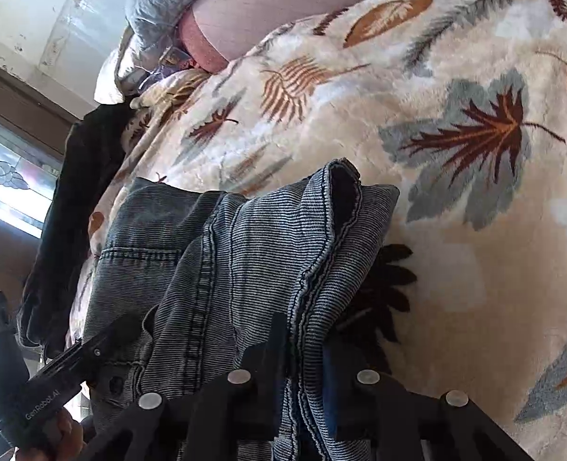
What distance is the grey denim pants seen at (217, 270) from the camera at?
0.167 m.
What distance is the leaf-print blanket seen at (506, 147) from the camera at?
0.155 m.
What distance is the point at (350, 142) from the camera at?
0.234 m.
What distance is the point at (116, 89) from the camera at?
0.666 m.
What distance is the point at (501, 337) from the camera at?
0.117 m.
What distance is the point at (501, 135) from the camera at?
0.162 m.
